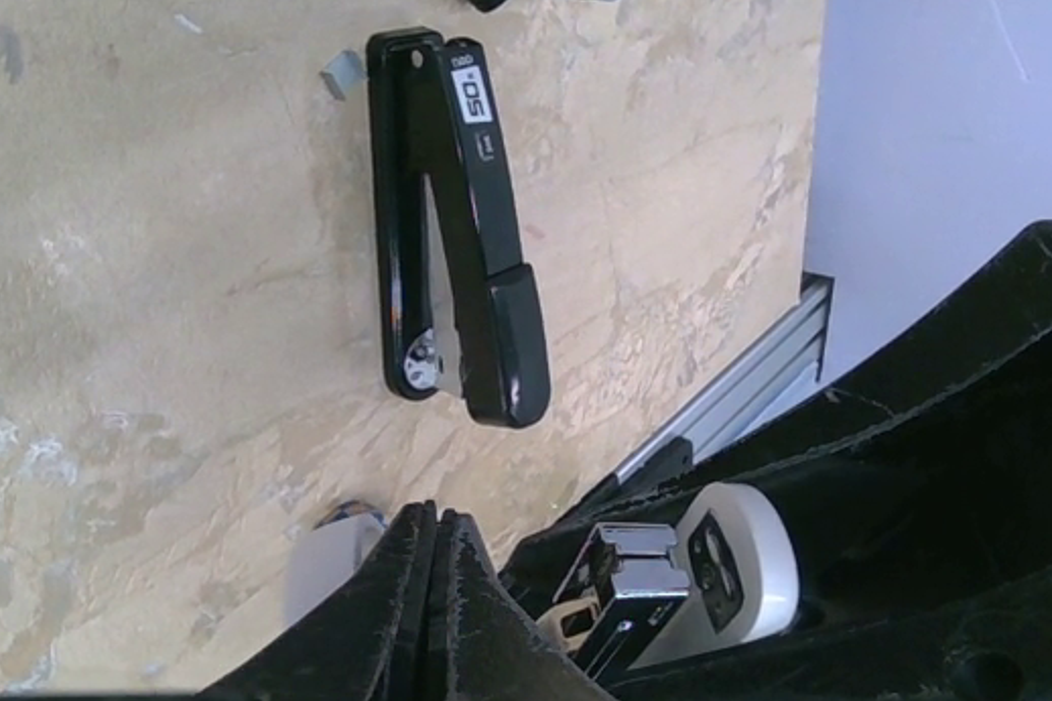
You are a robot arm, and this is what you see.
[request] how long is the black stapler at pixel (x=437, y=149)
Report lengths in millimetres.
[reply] My estimate is 140 mm.
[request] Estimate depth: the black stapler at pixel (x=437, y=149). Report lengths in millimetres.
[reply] About 314 mm from the camera.
